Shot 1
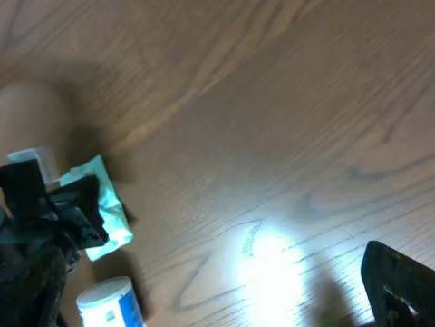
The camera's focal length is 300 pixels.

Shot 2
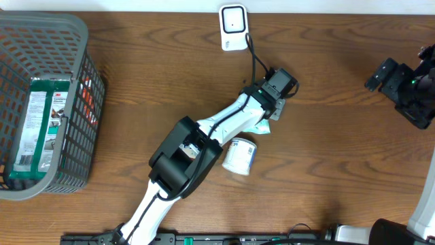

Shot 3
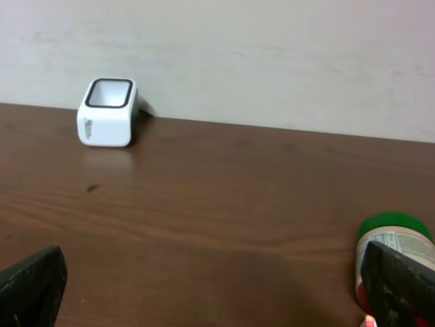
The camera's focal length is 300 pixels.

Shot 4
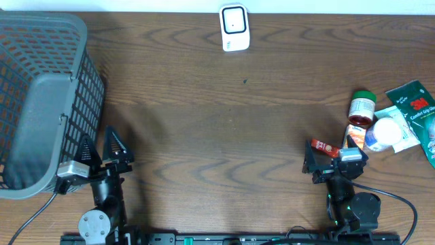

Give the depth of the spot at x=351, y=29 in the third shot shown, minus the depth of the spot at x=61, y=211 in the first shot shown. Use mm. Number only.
215
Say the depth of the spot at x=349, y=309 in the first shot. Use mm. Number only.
384
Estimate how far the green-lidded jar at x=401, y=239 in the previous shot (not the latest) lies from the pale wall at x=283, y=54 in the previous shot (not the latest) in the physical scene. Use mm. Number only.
397
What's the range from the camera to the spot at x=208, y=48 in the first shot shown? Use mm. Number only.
372
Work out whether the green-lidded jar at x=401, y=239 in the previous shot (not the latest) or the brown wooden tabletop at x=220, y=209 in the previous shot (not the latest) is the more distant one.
brown wooden tabletop
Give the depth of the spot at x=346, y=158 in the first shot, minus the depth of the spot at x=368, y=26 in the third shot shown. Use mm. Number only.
-160
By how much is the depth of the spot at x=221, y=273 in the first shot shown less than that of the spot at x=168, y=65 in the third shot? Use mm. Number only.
163
